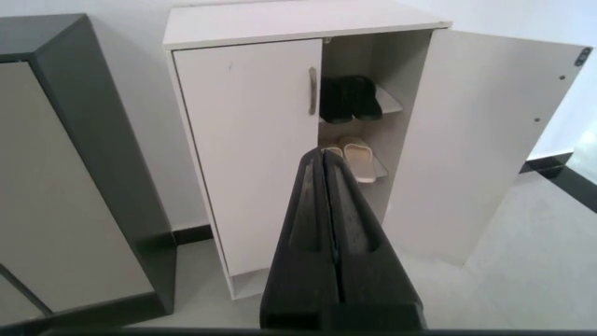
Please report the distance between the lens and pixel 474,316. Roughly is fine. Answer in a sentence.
I'd estimate 89 cm.
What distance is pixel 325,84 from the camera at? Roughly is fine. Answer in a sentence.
It's about 75 cm away.
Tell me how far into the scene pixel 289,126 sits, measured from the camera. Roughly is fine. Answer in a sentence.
The camera is 59 cm from pixel 289,126.
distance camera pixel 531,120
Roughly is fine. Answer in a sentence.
It's about 55 cm away.
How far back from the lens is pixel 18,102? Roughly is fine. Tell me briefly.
Maybe 45 cm.
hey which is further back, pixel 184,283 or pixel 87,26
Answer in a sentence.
It would be pixel 184,283.
